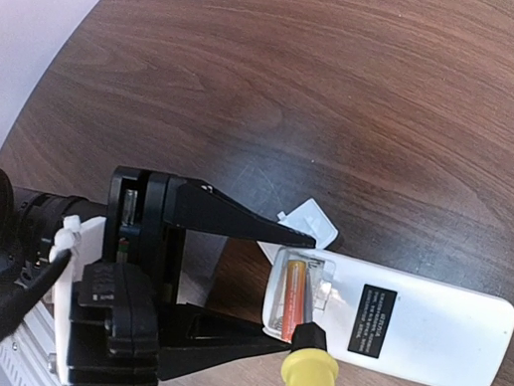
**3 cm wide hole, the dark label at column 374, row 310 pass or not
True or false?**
true

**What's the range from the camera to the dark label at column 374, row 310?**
The dark label at column 374, row 310 lies at roughly 6 in from the camera.

